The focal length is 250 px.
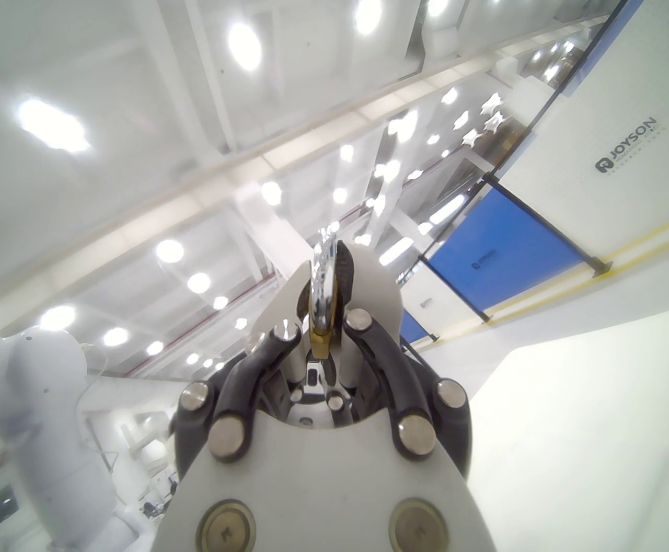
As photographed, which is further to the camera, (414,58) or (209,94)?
(414,58)

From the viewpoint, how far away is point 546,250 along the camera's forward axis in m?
2.183

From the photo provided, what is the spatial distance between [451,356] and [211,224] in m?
4.468

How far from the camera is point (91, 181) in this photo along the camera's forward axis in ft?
10.667

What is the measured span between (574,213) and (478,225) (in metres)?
0.822

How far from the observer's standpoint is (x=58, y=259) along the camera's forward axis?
11.183 feet

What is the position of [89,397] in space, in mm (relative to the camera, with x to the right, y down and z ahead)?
(-4945, 2682, 4710)

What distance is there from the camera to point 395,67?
4961 millimetres

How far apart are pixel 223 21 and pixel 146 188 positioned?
8.437 ft

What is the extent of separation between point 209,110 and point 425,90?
14.167 feet

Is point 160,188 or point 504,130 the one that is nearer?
point 160,188

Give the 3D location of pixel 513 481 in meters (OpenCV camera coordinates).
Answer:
(0.243, 0.291, 0.312)

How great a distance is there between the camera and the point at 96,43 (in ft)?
7.811

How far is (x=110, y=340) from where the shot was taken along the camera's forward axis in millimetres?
4937

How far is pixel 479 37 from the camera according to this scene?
535.7 centimetres

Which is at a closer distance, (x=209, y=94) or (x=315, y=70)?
(x=209, y=94)

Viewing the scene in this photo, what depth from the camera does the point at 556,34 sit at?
5.777 meters
